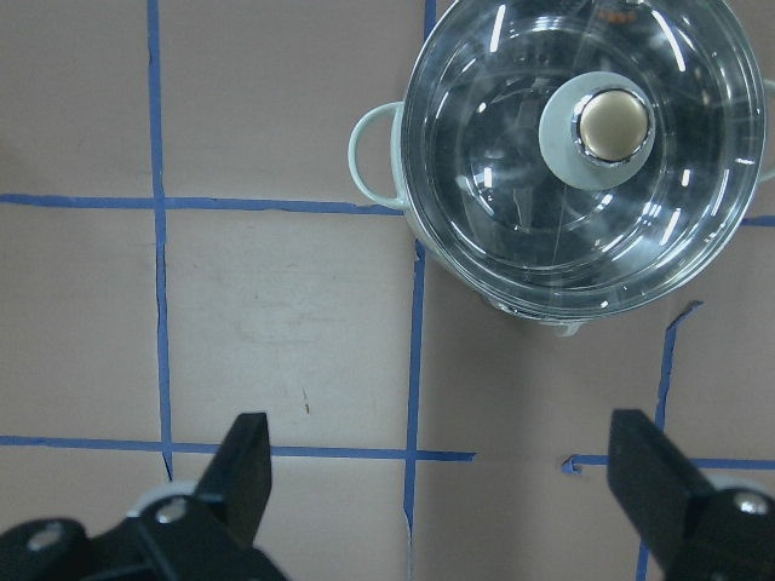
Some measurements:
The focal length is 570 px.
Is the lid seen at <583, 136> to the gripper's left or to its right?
right
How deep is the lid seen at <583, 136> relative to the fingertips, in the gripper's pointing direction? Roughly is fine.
18 centimetres
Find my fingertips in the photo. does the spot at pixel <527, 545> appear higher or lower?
lower
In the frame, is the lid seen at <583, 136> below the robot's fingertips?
no
